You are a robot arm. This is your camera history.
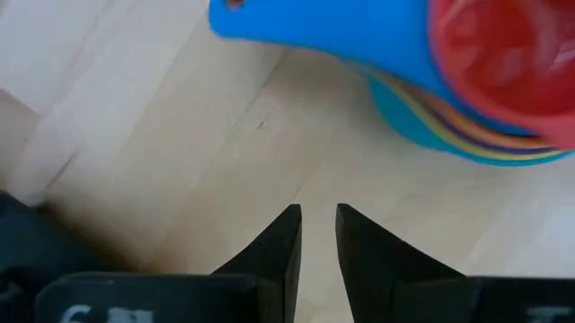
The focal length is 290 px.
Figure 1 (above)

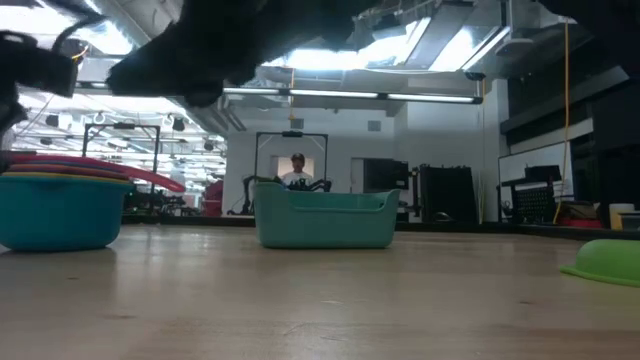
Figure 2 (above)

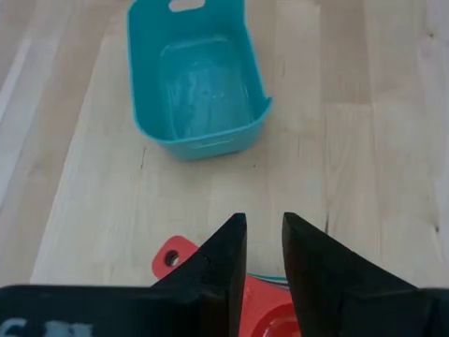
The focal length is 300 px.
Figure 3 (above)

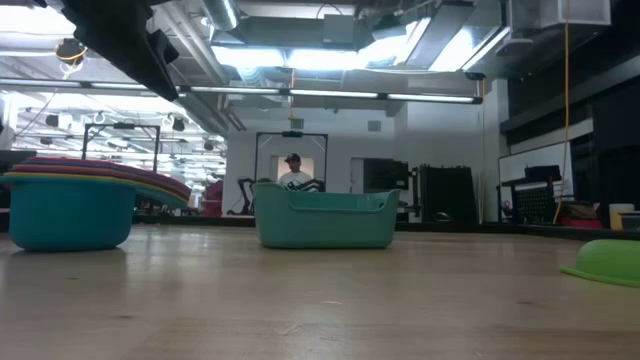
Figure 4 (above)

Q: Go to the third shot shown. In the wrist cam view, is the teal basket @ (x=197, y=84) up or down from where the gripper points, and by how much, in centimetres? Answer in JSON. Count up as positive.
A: {"up_cm": 3.4}
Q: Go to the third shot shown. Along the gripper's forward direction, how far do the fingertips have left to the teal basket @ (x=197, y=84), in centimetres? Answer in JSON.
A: {"answer_cm": 21.7}
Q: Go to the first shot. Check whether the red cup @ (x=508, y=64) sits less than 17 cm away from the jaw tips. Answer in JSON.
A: {"answer": true}
